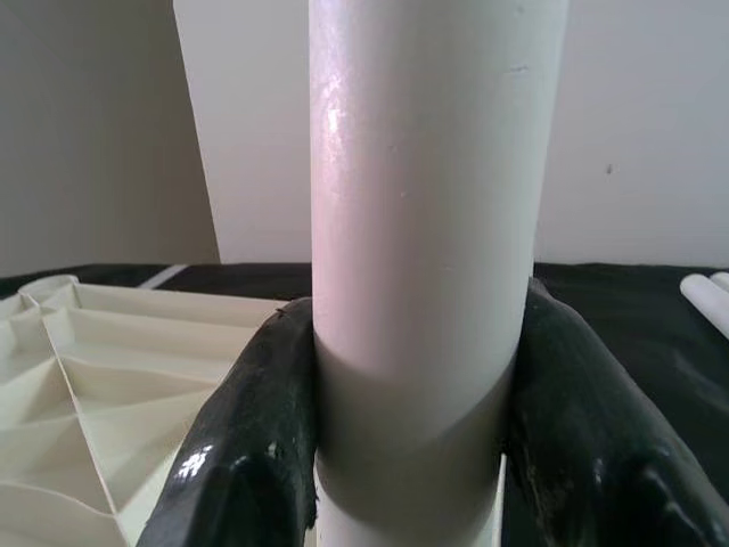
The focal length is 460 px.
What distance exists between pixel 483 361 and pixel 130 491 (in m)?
0.241

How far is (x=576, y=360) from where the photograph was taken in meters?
0.063

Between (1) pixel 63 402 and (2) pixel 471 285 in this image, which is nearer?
(2) pixel 471 285

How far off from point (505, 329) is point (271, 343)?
35mm

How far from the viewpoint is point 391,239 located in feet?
0.206

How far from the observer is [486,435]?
0.071m

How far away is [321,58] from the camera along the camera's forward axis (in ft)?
0.215

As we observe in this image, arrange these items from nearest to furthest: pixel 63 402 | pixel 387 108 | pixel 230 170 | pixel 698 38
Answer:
pixel 387 108 < pixel 63 402 < pixel 698 38 < pixel 230 170

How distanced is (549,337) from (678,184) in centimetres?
53.2

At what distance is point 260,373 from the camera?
0.066m

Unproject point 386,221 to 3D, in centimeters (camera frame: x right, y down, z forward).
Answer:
(0.3, -0.6, 6.3)

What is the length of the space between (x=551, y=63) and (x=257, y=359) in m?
0.059

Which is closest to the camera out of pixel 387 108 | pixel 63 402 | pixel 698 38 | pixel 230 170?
pixel 387 108

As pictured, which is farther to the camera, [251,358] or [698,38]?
[698,38]

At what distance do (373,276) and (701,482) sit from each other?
0.049 metres

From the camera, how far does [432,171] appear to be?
60 millimetres

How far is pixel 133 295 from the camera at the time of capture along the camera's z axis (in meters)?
0.470

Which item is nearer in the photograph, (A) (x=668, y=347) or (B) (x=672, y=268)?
(A) (x=668, y=347)

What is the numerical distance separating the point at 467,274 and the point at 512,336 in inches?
0.55

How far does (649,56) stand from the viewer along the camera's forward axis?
46.2cm

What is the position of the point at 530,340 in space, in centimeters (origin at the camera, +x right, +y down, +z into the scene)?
(2.6, 1.1, 7.0)

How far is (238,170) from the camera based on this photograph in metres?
0.613

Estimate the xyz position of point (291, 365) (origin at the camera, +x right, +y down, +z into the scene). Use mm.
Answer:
(-11, 15, 69)
